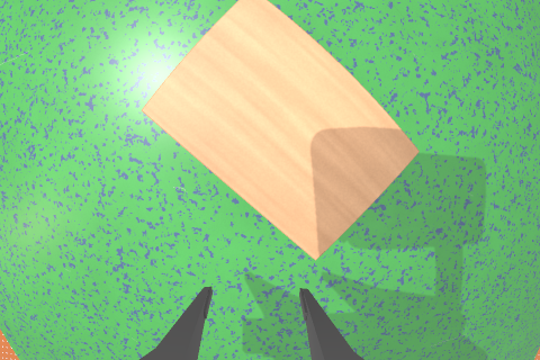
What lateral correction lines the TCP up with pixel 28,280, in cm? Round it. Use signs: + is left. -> 18
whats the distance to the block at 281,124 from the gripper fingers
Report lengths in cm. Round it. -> 8
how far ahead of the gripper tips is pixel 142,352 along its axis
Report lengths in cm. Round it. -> 4
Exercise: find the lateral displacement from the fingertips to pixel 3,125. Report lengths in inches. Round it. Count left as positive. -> 7
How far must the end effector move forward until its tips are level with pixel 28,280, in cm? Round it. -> 4
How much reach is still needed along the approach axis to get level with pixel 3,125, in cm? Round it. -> 4
